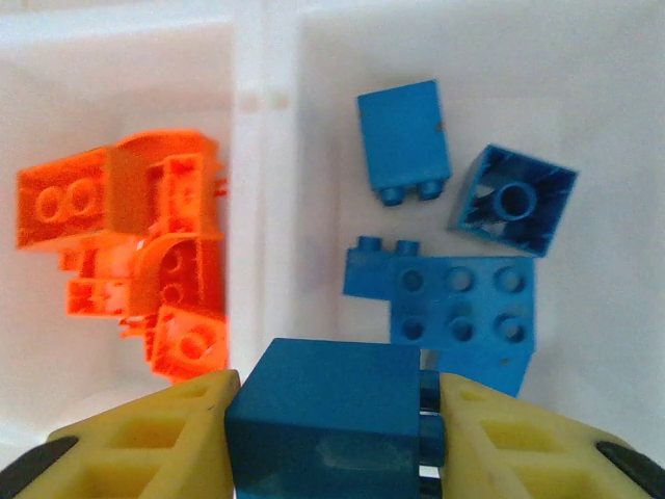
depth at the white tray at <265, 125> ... 4.8 inches.
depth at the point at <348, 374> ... 3.4 inches.
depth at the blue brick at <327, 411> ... 3.0 inches.
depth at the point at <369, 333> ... 7.6 inches.
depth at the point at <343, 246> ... 7.6 inches.
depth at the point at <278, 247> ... 4.8 inches.
